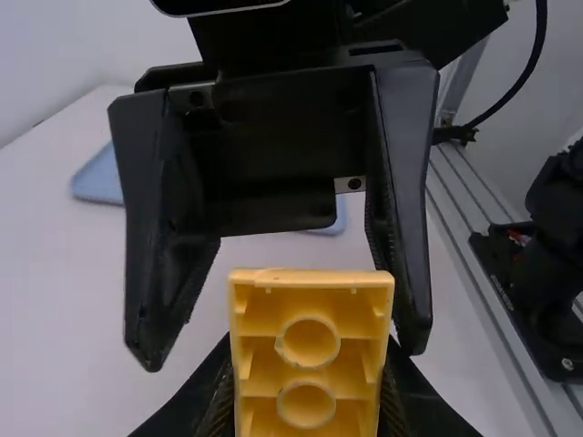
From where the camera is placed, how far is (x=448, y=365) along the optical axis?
0.355 m

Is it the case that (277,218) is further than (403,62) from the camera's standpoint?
Yes

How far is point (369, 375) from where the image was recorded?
77mm

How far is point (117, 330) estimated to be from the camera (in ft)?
1.074

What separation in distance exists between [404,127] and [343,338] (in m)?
0.060

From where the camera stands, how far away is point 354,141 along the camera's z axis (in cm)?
13.5

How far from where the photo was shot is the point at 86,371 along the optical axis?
293 mm

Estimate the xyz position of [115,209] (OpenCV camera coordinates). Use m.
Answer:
(-0.241, -0.016, 0.462)

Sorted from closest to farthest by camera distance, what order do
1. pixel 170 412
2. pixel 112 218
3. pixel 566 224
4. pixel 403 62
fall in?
pixel 170 412 → pixel 403 62 → pixel 566 224 → pixel 112 218

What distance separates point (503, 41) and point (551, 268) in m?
0.632

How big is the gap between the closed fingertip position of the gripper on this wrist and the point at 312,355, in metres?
0.021

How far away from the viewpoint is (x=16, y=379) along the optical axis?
27.9cm

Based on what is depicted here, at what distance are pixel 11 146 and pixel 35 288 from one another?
0.322m

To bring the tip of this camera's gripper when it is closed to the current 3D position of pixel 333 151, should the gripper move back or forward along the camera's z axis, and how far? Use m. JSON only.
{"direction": "forward", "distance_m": 0.043}

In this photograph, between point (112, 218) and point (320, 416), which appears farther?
point (112, 218)

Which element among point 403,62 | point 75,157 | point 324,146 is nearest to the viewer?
point 403,62

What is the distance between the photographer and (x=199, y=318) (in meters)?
0.353

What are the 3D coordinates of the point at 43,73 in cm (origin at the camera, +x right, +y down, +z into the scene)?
(-43.7, -25.4, 60.1)

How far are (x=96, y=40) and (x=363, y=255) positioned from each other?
68.3 cm

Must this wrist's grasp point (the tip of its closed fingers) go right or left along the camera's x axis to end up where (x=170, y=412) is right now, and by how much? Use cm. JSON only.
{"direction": "left", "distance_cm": 2.1}

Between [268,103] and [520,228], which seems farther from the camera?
[520,228]

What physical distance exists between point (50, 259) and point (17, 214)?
0.100 m

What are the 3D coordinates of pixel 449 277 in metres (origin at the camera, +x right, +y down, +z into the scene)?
(0.196, 0.072, 0.461)

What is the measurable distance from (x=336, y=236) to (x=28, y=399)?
36.3cm

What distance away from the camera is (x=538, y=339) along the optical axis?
35.6 cm

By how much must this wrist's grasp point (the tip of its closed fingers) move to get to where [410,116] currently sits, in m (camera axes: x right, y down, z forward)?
(0.031, -0.064, 0.006)

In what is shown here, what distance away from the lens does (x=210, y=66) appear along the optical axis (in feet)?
0.424
